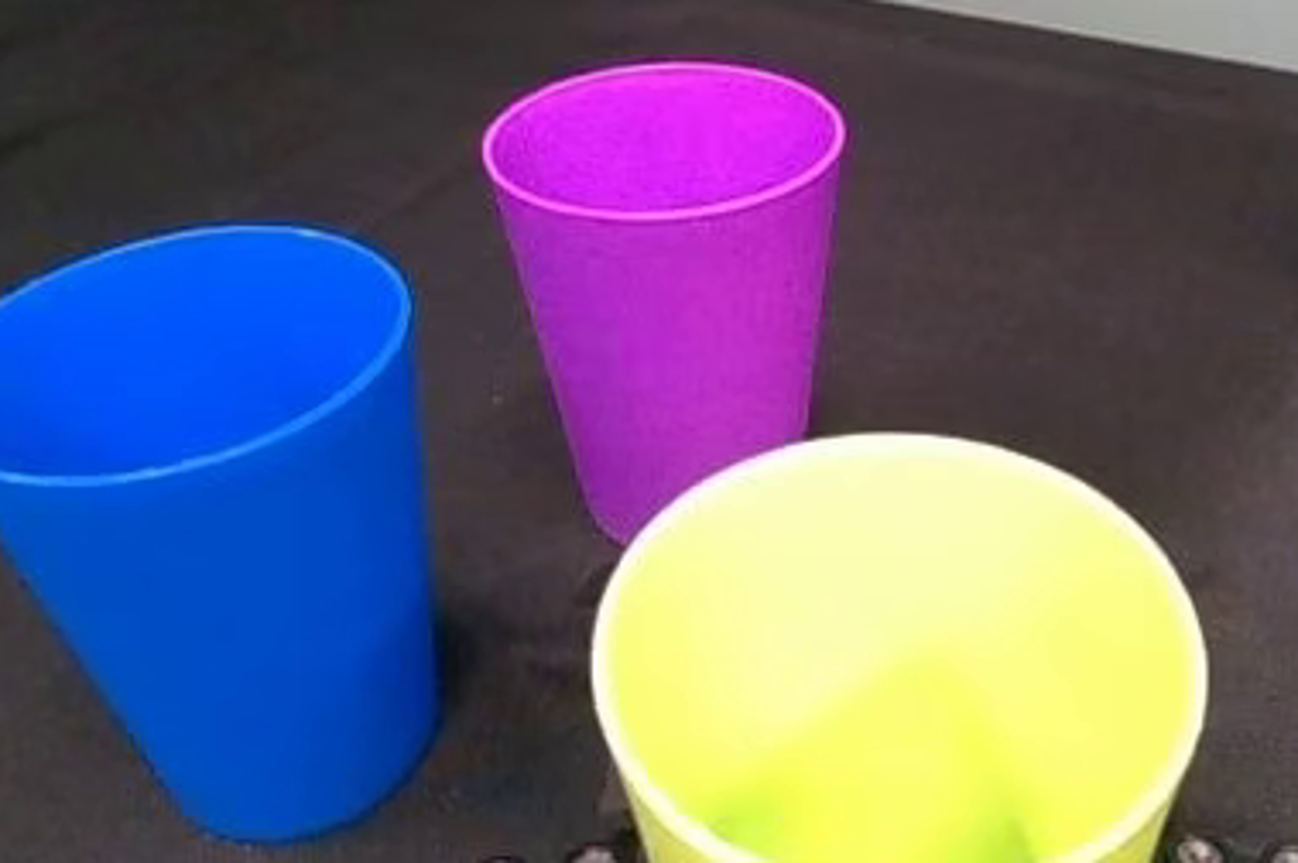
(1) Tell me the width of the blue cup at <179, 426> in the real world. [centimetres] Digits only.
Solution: 5.6
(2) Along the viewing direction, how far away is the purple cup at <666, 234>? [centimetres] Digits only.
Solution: 21.2
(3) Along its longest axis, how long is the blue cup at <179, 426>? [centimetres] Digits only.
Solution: 9.1
